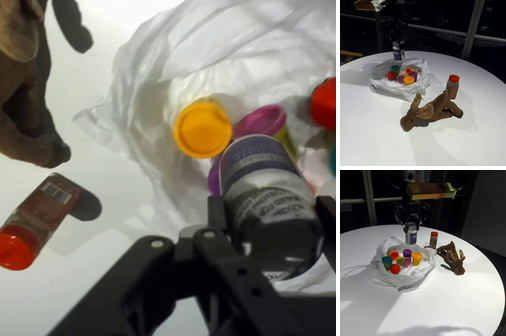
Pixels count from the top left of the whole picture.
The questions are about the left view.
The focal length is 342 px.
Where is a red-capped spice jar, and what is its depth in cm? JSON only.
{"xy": [35, 218], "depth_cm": 33.2}
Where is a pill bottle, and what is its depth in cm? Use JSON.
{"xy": [265, 181], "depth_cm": 15.3}
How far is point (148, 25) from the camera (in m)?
0.26
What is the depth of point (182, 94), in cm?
33.3
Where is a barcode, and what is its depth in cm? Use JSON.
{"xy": [56, 192], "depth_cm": 37.4}
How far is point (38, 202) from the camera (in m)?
0.35
